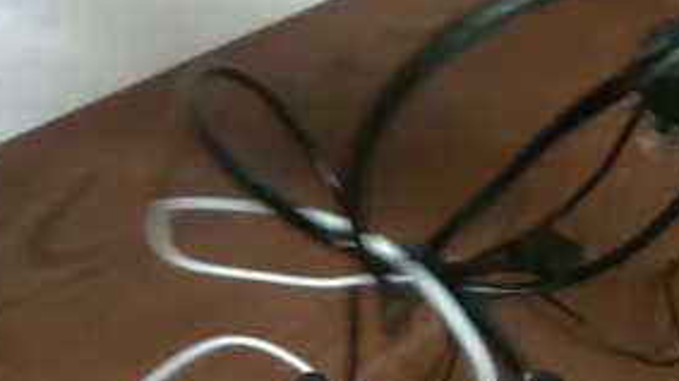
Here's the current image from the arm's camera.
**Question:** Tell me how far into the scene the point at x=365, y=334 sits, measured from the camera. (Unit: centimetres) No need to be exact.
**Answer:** It's about 62 cm away.

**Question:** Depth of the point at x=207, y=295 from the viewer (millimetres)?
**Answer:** 620 mm from the camera.

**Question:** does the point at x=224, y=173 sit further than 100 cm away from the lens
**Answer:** no

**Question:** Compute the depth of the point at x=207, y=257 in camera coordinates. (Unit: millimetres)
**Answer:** About 639 mm from the camera.

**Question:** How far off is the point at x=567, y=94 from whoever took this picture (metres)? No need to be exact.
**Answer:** Around 0.83 m.

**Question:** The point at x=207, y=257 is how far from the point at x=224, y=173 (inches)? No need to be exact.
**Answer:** About 3 in.

